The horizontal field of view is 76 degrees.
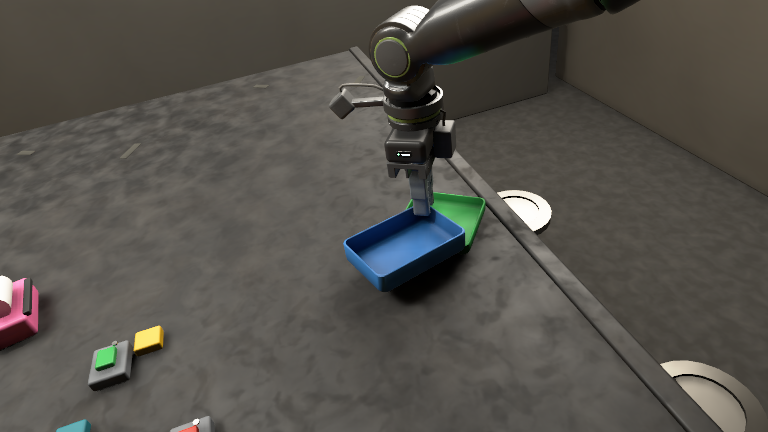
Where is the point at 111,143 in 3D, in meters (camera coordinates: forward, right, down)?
(1.044, -0.579, -0.154)

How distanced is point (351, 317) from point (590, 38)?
234.5 cm

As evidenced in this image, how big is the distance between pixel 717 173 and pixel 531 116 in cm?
85.7

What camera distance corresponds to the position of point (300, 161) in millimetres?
876

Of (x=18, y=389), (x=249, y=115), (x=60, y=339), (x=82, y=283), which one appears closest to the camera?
(x=18, y=389)

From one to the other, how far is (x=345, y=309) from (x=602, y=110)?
2251mm

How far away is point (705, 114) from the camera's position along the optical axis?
1919 mm

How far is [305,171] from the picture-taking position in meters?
0.847

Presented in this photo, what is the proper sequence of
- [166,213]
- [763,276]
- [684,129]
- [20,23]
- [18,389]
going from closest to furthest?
1. [18,389]
2. [166,213]
3. [763,276]
4. [20,23]
5. [684,129]

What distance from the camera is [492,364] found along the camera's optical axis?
50.1cm

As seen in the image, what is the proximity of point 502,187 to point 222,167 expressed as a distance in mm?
1390

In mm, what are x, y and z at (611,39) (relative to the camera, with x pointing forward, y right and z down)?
(2284, 1058, -821)

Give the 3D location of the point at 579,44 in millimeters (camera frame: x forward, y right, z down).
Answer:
(2511, 1000, -877)

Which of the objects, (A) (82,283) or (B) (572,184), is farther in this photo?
(B) (572,184)

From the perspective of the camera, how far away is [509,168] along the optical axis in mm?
2143

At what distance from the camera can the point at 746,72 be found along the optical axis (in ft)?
5.610

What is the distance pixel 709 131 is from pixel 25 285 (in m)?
2.206

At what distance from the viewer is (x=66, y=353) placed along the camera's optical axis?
59.1cm

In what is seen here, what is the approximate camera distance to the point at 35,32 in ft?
5.830

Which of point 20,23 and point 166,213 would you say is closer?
point 166,213

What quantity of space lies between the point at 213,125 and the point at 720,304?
1483 mm

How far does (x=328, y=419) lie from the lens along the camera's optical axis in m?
0.477

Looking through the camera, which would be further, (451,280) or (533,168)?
(533,168)
